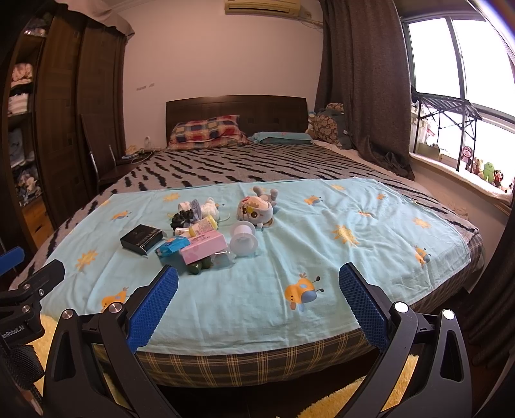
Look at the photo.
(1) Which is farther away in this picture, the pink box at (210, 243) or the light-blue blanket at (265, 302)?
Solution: pink box
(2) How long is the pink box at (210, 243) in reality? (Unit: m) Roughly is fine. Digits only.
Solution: 0.07
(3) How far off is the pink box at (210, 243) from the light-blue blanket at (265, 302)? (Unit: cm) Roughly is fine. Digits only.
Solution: 13
